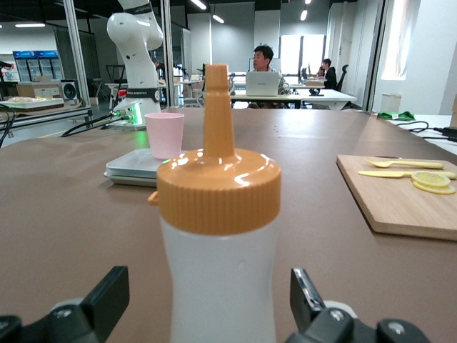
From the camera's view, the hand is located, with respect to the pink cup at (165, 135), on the right.
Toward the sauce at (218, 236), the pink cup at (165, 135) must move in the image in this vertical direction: down.
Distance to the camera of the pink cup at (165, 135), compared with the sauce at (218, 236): farther.
